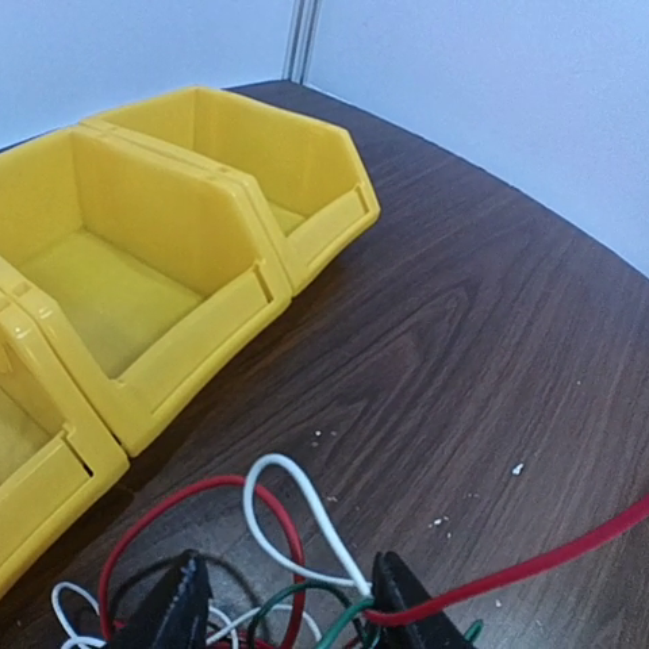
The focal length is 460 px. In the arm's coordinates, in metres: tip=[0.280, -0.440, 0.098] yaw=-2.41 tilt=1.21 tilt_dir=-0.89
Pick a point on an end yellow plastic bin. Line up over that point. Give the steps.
End yellow plastic bin: at (298, 165)
Where the gripper would land: (257, 628)
Gap right in the image ≈ 0.009 m
Gap up in the image ≈ 0.287 m
Image right, in the arm's axes = (cos(yaw), sin(yaw)) = (cos(-2.41), sin(-2.41)) = (-0.744, -0.668)
Image up, in the arm's axes = (-sin(yaw), cos(yaw)) = (0.668, -0.744)
Move = gap right * image right + gap up * image up = 0.009 * (-0.744, -0.668) + 0.287 * (0.668, -0.744) = (0.185, -0.220) m
New position = tip + move = (0.280, -0.440) + (0.185, -0.220) = (0.465, -0.660) m
Length of the move = sqrt(0.185^2 + (-0.220)^2) = 0.287 m
Already lined up (within 0.02 m)? 0.287 >= 0.02, so no
